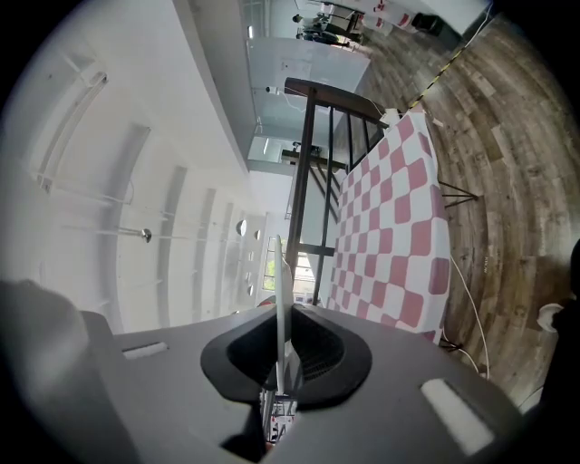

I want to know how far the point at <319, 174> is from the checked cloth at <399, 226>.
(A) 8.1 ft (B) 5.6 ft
A
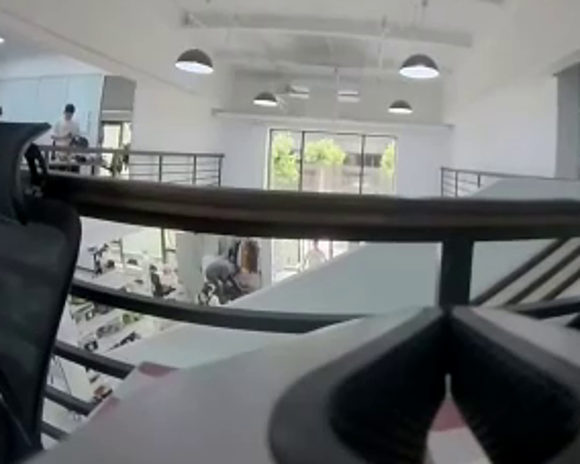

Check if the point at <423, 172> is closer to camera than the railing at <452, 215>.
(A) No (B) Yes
A
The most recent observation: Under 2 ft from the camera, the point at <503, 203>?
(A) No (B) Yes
B
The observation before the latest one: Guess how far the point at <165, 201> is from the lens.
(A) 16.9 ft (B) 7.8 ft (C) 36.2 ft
B
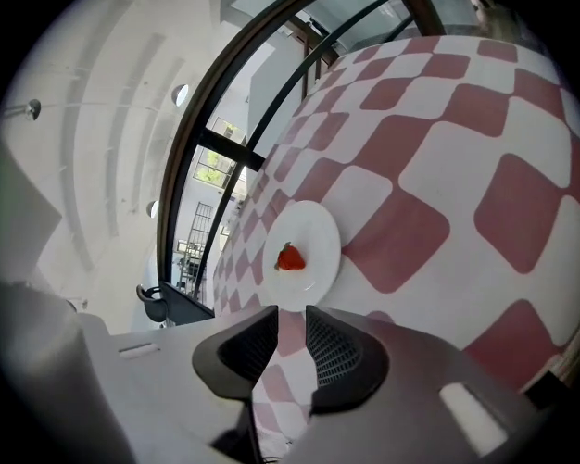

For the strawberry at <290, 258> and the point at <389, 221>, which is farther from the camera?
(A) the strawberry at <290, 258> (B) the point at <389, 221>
A
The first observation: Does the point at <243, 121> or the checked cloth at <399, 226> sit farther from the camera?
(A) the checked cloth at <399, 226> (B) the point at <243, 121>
B
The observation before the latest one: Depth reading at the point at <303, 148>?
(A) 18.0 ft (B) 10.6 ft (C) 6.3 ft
A
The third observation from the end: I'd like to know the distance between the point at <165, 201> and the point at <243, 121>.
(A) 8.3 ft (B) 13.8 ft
A
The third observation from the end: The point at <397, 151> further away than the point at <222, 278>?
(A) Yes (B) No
B
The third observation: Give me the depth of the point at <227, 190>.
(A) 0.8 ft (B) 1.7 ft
B
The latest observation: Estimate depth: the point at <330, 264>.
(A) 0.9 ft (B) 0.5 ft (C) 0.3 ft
B
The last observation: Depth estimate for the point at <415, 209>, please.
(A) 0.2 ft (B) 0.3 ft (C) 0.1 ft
B
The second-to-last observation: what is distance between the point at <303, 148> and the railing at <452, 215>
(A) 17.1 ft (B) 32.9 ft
A
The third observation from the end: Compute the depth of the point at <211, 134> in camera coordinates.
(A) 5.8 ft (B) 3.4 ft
A
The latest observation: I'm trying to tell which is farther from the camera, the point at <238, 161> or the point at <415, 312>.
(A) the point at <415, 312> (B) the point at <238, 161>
B
